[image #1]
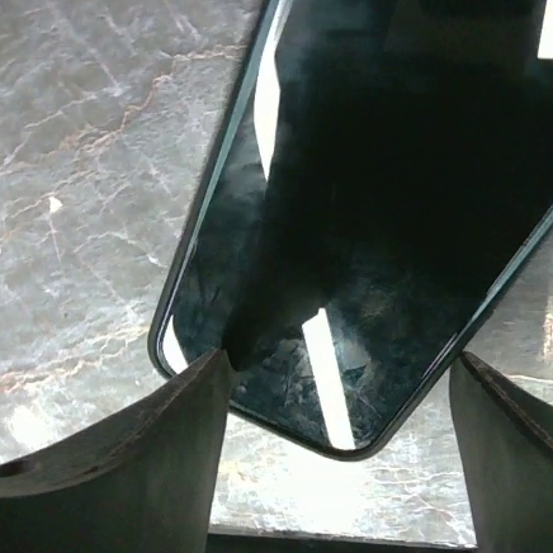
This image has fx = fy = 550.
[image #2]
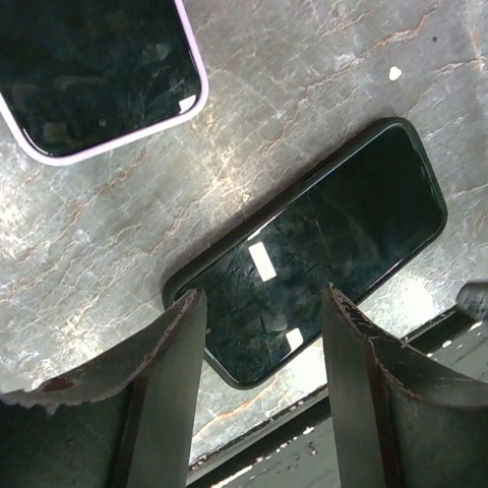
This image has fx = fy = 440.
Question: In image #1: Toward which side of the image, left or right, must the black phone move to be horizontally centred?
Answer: left

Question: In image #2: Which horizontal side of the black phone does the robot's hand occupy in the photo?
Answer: left

